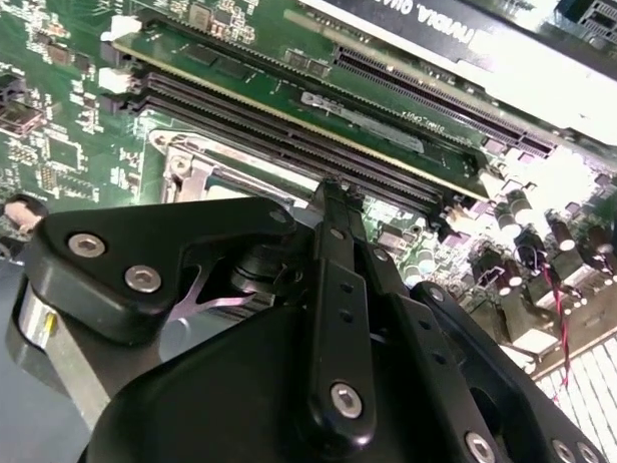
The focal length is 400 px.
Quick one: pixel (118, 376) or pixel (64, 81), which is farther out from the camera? Between pixel (64, 81) and pixel (118, 376), the more distant from the lens is pixel (64, 81).
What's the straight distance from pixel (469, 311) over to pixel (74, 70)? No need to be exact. The distance of pixel (469, 311) from pixel (74, 70) is about 9 inches.
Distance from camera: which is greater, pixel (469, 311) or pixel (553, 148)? Of pixel (469, 311) and pixel (553, 148), the one farther from the camera is pixel (469, 311).
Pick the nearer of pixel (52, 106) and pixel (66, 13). Weighing pixel (52, 106) against pixel (66, 13) for camera distance, the nearer is pixel (66, 13).
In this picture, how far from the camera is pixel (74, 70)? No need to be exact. The distance between the lens and pixel (74, 70) is 6 inches.
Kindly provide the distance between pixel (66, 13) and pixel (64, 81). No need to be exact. Measured point to point, pixel (66, 13) and pixel (64, 81) are 1 inch apart.
